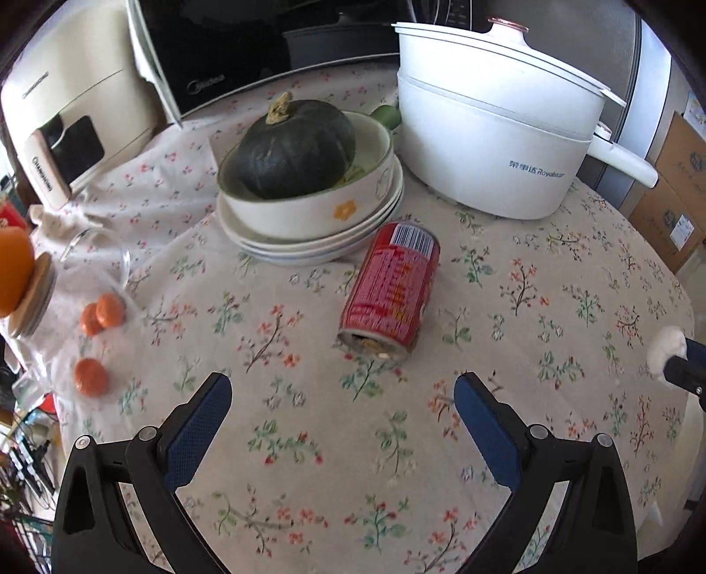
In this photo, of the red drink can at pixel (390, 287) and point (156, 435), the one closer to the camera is point (156, 435).
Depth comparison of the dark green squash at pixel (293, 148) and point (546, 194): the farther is point (546, 194).
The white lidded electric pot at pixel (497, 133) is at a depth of 0.158 m.
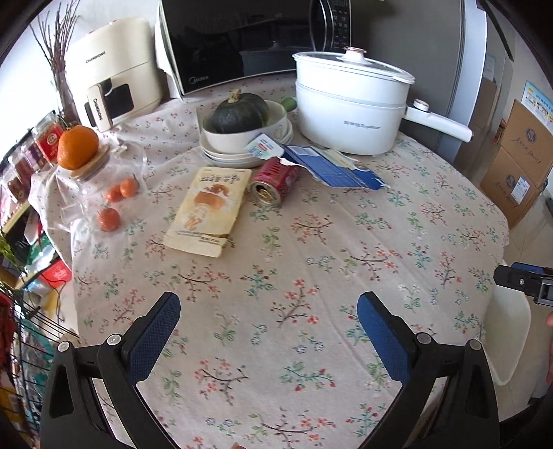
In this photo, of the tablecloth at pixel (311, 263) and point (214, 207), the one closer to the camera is the tablecloth at pixel (311, 263).
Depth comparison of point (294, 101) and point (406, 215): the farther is point (294, 101).
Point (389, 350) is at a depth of 0.067 m.
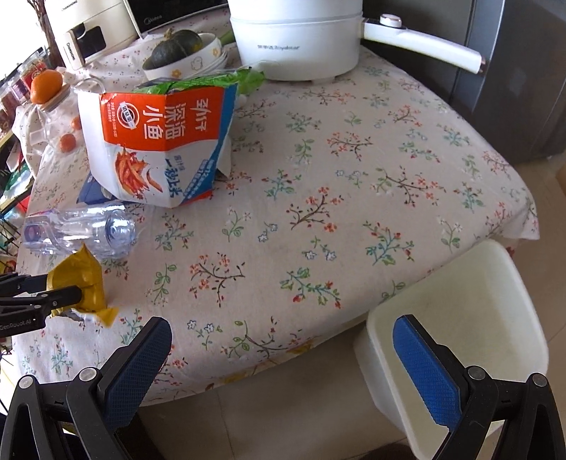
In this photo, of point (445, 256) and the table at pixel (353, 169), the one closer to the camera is point (445, 256).
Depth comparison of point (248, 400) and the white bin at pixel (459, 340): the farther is point (248, 400).
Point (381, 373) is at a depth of 0.217 m.
